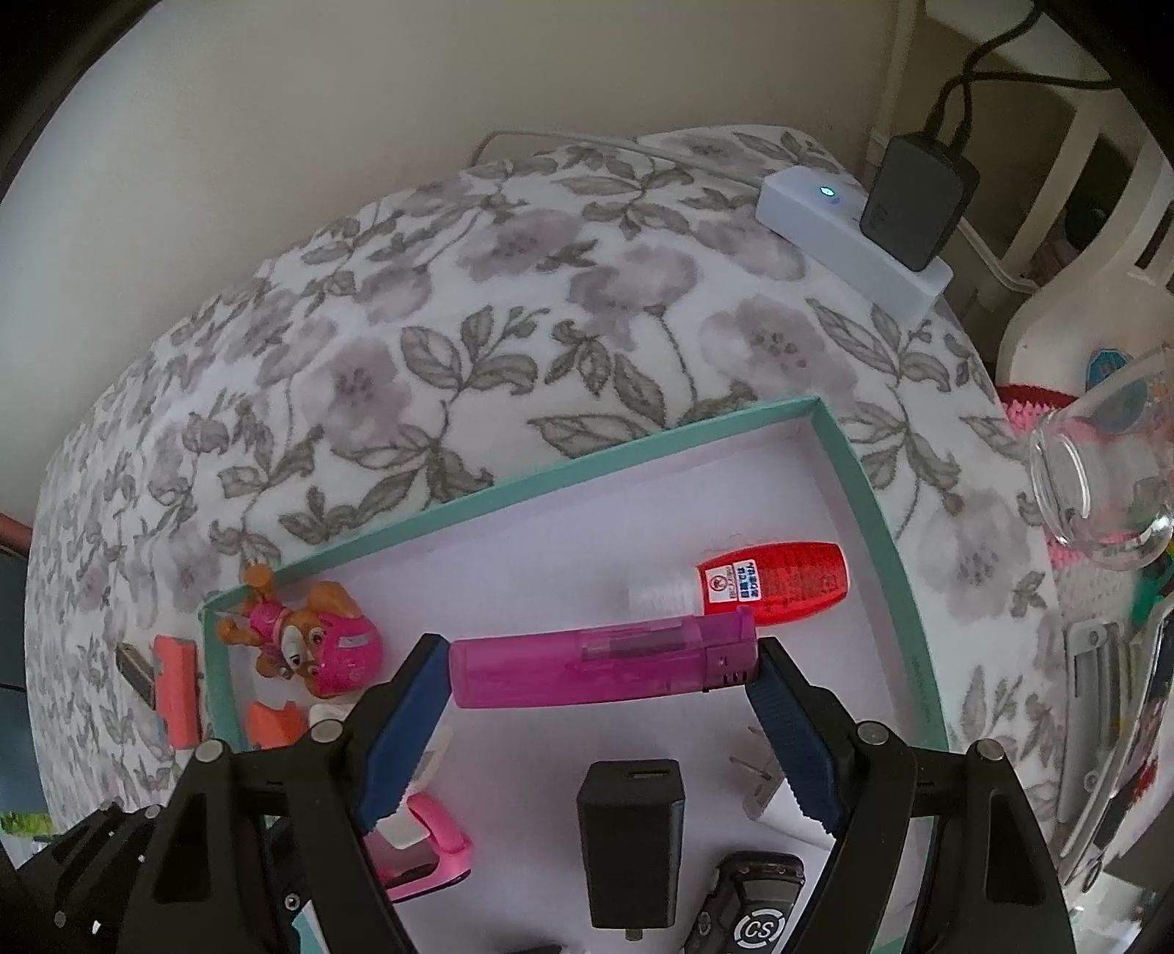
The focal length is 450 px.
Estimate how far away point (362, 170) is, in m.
0.26
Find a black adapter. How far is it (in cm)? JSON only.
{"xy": [918, 206], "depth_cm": 12.9}
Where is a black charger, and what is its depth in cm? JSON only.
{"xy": [633, 841], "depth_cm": 10.2}
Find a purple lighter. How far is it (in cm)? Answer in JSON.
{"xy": [602, 661], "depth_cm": 10.7}
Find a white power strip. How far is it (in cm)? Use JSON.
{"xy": [844, 235], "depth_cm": 17.5}
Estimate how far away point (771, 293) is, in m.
0.20
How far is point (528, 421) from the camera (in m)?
0.19
